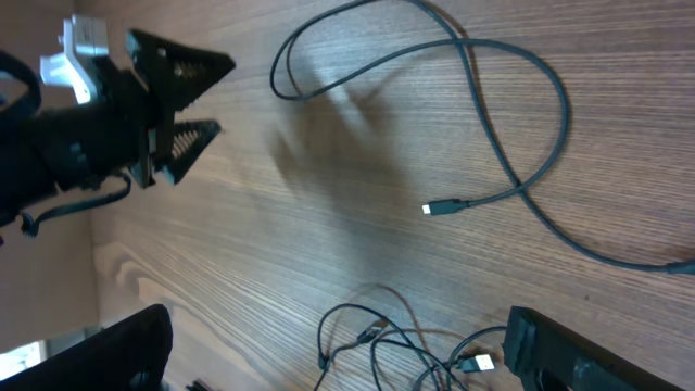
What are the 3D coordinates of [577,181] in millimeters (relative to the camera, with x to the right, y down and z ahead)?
(164, -9, 246)

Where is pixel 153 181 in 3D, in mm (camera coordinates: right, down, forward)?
(-172, -12, 316)

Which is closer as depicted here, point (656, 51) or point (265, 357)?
point (656, 51)

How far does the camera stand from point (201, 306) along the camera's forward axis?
1.811 ft

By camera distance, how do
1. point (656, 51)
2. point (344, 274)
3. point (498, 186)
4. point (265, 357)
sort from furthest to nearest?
point (265, 357)
point (344, 274)
point (498, 186)
point (656, 51)

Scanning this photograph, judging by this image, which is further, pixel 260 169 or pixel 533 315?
pixel 260 169

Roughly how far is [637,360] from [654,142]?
0.484 ft

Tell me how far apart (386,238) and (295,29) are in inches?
9.39

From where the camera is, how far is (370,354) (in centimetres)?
37.0

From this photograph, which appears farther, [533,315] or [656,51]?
[656,51]

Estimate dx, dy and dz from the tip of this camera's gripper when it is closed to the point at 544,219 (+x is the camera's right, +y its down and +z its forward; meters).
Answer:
(0.148, -0.016, 0.162)

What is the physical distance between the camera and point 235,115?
17.60 inches

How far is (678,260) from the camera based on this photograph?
22.1cm

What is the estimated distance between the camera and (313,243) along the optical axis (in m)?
0.398

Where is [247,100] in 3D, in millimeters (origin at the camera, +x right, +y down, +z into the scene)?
(-118, -115, 430)

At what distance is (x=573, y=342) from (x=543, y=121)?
8.73 inches

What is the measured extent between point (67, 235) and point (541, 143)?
34.95 inches

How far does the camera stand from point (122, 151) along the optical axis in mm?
259

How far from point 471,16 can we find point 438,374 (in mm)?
312

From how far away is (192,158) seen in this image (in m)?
0.344

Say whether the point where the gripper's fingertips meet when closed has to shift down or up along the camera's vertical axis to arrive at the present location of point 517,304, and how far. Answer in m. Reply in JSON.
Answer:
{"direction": "down", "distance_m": 0.053}

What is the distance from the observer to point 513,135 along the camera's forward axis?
0.265 metres

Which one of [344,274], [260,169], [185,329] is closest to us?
[344,274]

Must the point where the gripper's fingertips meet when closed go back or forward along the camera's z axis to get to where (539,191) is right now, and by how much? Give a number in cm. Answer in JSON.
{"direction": "forward", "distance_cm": 16.6}

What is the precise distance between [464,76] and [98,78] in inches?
10.66

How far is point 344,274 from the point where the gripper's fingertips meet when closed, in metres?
0.287

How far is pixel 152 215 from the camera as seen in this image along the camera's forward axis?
0.604 metres
